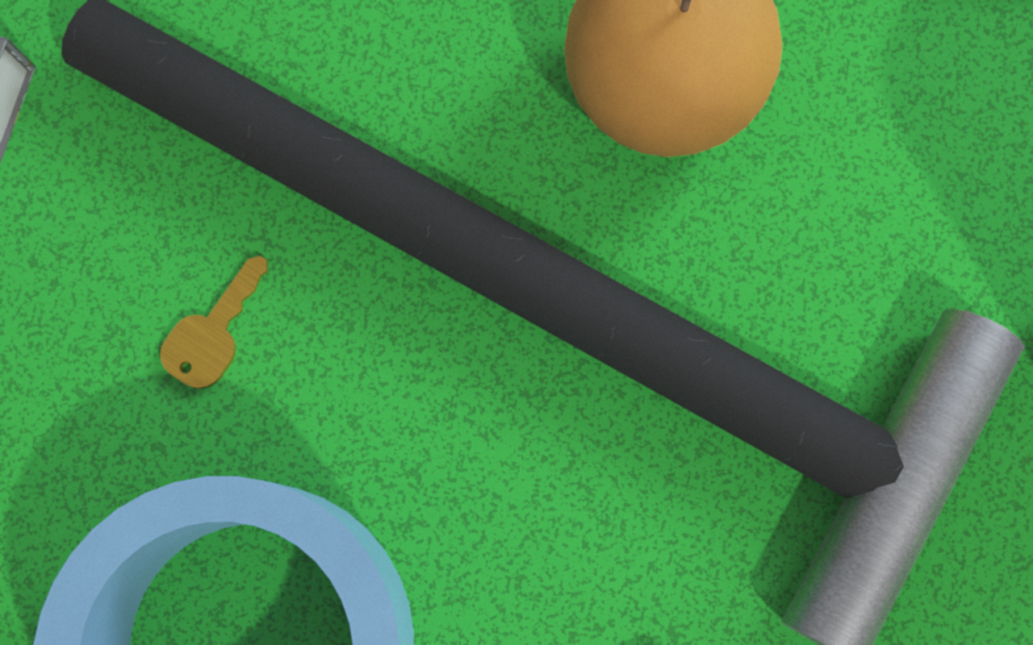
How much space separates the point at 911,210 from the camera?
42.8cm

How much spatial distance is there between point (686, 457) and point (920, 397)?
0.243ft

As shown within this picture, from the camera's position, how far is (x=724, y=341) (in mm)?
402

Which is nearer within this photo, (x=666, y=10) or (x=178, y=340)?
(x=666, y=10)

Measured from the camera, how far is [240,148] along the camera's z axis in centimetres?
41.2

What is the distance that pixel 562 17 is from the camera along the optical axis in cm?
44.0

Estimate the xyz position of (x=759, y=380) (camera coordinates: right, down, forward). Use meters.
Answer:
(0.074, 0.018, 0.394)

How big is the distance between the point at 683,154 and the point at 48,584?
0.240m

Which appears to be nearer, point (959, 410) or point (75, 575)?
point (75, 575)

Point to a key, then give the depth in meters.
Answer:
(211,333), 0.419 meters

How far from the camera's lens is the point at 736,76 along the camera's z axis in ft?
1.246

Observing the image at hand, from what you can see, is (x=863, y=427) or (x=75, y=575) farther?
(x=863, y=427)

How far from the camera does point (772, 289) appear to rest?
42.4cm

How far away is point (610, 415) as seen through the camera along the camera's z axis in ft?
1.369

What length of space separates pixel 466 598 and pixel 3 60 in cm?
22.7

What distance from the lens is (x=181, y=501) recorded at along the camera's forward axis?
36.6 cm

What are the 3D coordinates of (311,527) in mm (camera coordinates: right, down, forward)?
(-57, 57, 364)

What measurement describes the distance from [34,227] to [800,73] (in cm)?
25.9
